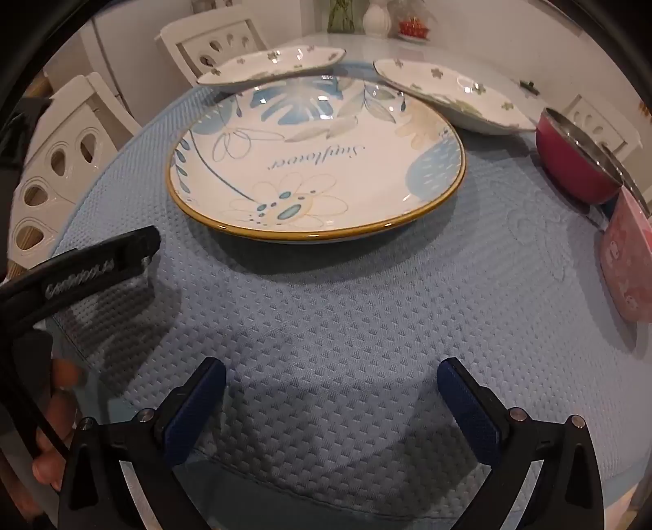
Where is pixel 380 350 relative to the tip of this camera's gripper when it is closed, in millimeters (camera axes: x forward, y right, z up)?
(5, 28, 2)

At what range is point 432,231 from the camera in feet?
0.555

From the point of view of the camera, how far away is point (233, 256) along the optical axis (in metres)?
0.161

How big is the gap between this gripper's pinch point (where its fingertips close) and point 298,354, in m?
0.018

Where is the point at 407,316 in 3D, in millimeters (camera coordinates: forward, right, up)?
(142, 46, -16)

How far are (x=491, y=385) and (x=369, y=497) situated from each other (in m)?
0.096

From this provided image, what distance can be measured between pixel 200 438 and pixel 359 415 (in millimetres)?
91

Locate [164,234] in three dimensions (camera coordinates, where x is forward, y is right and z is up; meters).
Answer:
(0.173, -0.136, 0.046)

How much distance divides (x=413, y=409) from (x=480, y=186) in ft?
0.674

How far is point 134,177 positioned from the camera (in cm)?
21.5

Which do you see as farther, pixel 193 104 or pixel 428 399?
pixel 193 104

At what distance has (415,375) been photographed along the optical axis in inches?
5.02

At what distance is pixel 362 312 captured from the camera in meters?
0.144

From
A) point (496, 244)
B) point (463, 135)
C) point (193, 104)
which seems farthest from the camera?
point (193, 104)

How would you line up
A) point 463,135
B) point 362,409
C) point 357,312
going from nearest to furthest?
1. point 362,409
2. point 357,312
3. point 463,135

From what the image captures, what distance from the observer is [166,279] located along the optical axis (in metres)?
0.155

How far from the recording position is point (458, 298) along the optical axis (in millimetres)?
147

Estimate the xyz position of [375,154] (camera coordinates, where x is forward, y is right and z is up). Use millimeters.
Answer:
(197, 42, 119)

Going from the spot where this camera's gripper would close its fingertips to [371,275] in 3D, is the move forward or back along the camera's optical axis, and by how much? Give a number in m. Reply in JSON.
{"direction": "forward", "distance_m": 0.025}

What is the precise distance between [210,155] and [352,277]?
17.0cm

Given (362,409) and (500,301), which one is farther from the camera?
(500,301)

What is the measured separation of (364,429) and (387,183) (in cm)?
17.1

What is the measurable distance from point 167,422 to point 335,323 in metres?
0.101

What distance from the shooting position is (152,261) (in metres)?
0.162

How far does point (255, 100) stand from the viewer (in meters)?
0.211

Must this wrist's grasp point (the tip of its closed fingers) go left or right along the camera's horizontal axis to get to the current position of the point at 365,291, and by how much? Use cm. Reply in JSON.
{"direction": "right", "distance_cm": 2.1}
